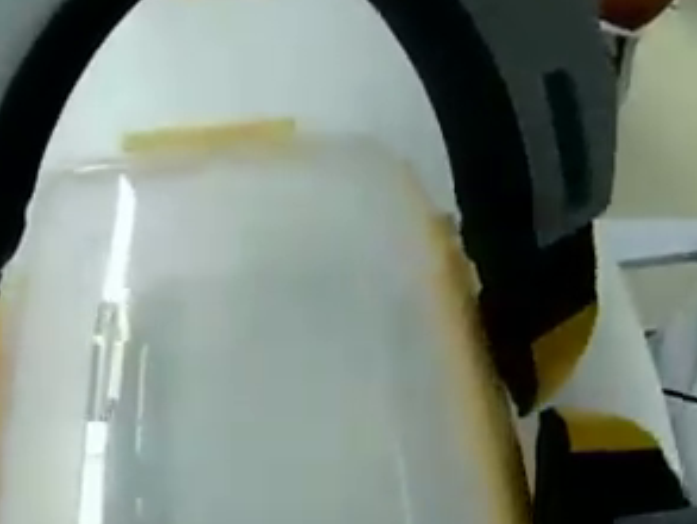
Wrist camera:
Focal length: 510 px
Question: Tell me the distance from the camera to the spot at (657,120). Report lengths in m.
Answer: ~1.479m

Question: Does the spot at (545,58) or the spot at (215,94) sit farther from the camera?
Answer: The spot at (215,94)

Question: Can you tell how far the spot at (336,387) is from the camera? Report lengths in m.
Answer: ~0.199m

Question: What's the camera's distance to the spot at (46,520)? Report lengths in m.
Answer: ~0.152m

